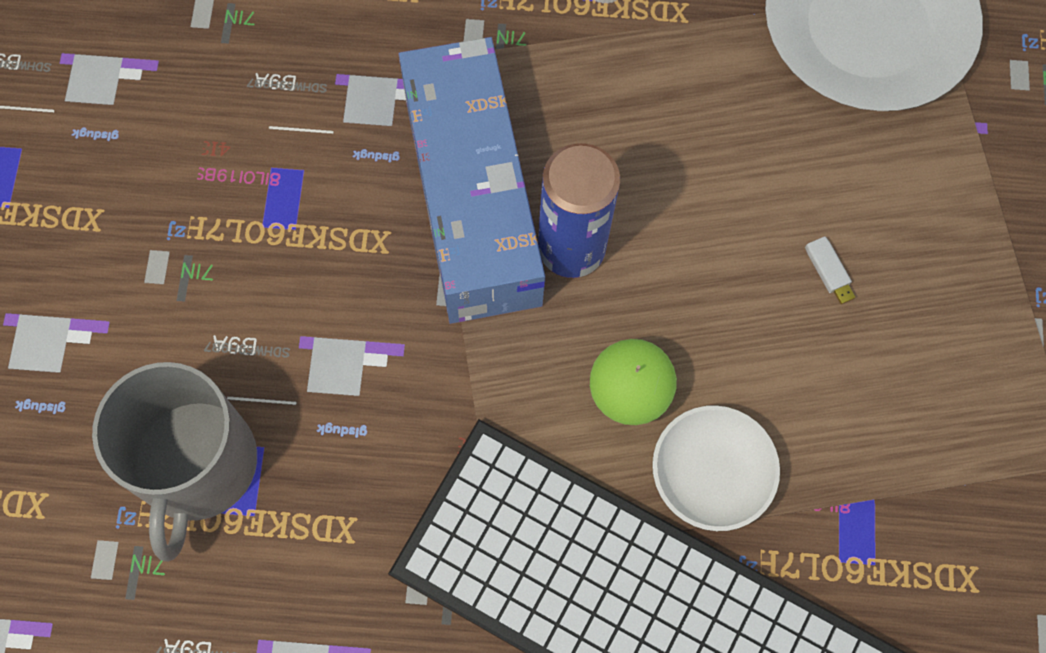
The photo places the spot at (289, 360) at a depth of 96.5 cm.
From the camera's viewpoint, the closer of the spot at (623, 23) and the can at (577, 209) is the can at (577, 209).
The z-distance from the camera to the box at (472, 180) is 93.7 cm.
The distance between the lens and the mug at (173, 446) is 93.8 cm.
